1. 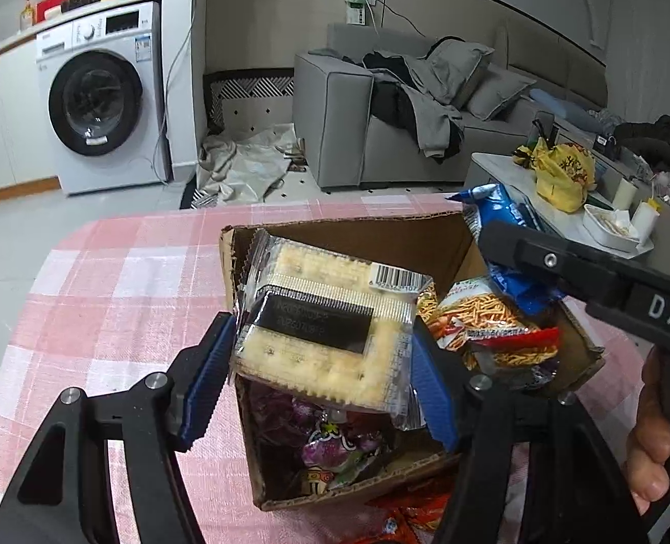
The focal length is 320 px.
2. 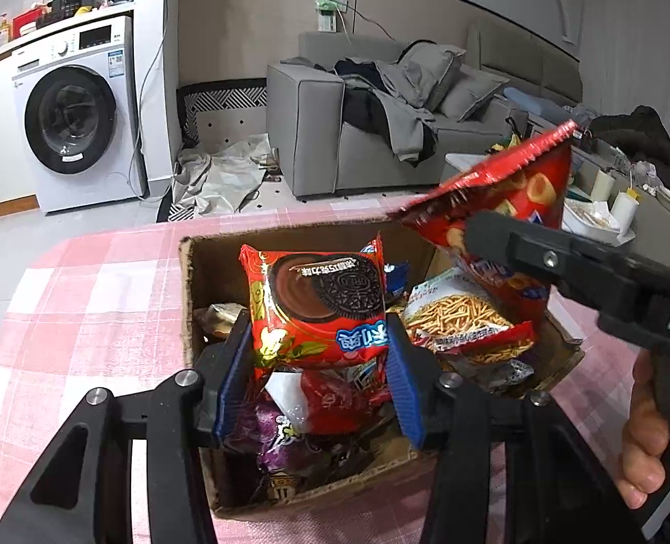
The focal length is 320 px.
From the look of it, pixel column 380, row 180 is 147 cm from the camera.
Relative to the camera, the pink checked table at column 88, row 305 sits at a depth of 30 cm.
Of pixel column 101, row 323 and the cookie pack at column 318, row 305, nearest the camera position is the cookie pack at column 318, row 305.
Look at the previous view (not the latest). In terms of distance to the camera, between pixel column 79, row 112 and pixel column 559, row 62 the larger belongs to pixel column 559, row 62.
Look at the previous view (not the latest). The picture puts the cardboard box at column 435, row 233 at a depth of 25 cm.
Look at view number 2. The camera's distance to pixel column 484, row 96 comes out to 184 cm.
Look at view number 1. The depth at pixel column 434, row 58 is 167 cm.
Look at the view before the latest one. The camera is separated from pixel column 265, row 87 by 205 cm.
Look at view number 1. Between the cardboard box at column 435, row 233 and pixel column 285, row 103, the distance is 233 cm.
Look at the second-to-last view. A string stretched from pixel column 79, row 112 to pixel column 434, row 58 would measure 227 cm.
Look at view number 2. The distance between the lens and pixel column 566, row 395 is 26 cm.
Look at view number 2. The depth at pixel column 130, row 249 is 39 cm.
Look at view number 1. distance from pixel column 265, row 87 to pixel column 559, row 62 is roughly 318 cm
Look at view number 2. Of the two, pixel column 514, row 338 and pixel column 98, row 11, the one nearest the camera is pixel column 514, row 338.
